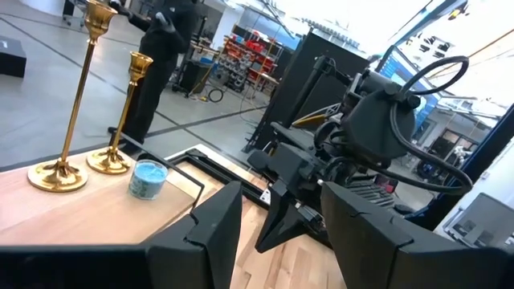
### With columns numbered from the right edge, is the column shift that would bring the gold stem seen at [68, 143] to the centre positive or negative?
Negative.

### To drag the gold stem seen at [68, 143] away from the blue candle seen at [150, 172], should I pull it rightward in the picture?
No.

